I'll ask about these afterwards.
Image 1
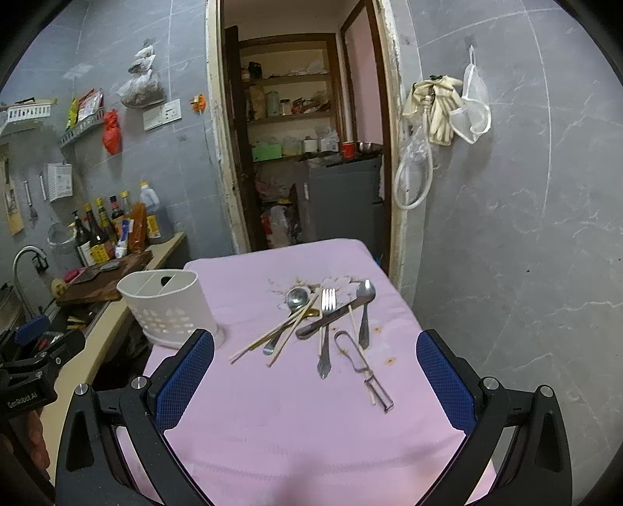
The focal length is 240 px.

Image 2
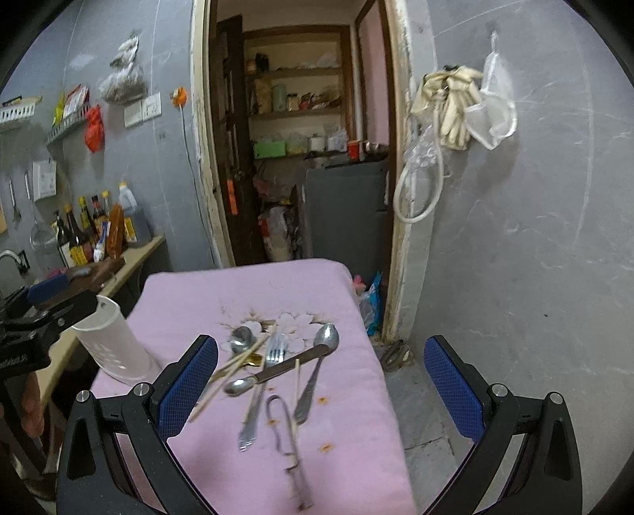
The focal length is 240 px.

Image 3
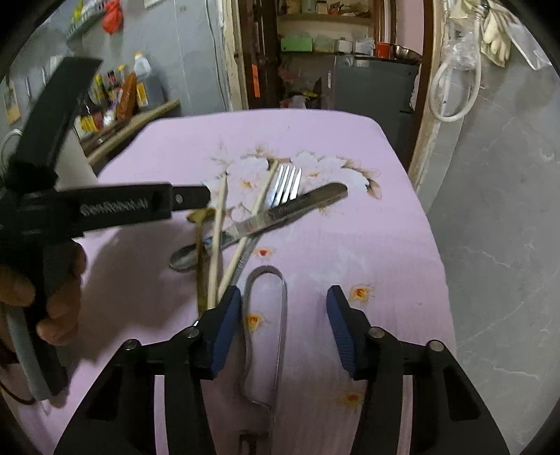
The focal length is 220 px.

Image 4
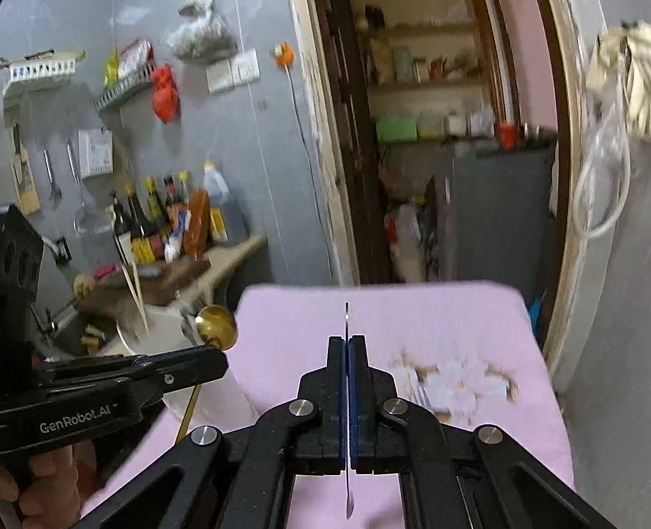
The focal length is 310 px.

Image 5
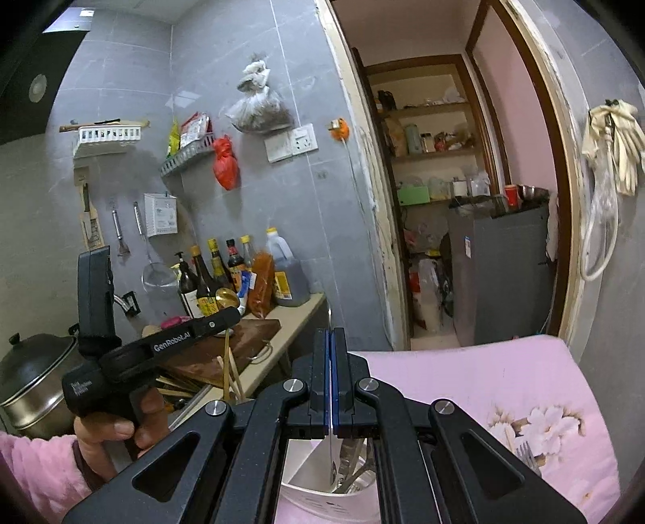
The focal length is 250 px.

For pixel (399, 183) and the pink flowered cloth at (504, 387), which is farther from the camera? Pixel (399, 183).
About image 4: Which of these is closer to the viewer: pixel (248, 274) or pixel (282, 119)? Pixel (282, 119).
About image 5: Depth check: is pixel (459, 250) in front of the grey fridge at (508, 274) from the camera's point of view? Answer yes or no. No.
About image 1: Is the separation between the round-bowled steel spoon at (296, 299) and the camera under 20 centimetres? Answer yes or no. No.
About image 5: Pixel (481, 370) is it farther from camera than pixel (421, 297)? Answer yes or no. No.
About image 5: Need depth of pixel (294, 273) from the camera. 75.7 centimetres.
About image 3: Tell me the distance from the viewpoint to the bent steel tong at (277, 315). 11.7 centimetres.
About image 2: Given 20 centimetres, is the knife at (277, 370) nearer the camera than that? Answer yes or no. No.
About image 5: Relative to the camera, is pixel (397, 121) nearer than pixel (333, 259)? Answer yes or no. No.
